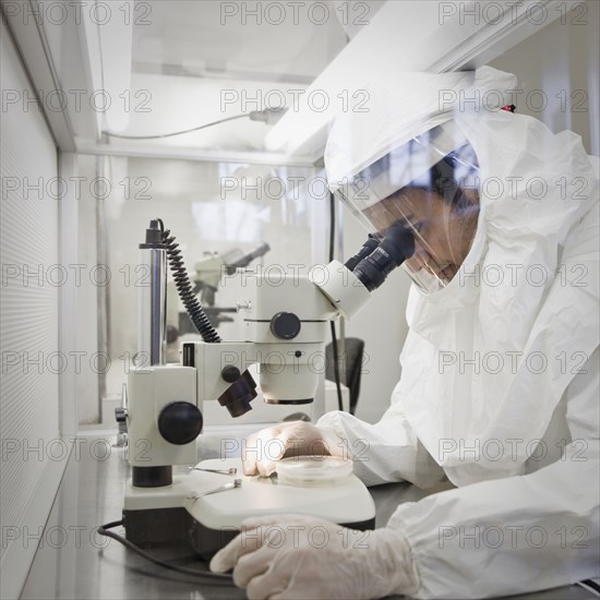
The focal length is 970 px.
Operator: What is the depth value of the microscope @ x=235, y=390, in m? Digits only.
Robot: 1.162
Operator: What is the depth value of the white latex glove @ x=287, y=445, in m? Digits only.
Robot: 1.250
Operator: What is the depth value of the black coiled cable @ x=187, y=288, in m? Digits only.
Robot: 1.202
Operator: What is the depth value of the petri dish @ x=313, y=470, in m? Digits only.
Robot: 1.139
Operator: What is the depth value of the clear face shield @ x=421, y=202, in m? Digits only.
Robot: 1.272
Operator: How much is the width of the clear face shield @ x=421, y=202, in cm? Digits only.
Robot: 19.7
